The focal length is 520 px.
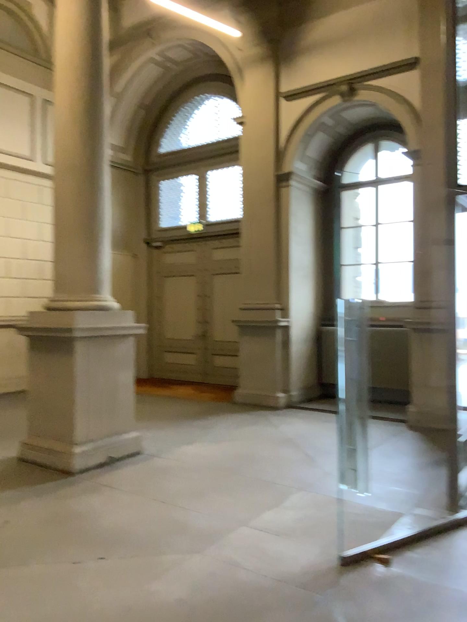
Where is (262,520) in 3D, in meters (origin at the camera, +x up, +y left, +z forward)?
(-1.45, -0.19, 3.58)

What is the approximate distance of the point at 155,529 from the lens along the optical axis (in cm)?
343

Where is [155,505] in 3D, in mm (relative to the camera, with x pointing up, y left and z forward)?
(-1444, 579, 3838)

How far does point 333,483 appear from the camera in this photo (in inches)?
172

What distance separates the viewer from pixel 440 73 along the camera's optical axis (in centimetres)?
376

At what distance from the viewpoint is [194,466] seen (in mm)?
4699

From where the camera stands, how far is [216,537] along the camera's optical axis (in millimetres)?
3322

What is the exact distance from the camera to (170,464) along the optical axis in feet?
15.7

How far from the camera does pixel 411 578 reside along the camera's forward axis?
284 cm

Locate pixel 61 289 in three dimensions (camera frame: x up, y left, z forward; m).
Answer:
(0.19, 1.65, 4.95)

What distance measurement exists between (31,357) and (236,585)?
123 inches

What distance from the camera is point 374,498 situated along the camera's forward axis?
394cm

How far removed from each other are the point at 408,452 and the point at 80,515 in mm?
3053

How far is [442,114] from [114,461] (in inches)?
158

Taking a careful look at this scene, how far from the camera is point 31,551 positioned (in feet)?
10.3

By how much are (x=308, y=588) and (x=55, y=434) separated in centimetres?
289
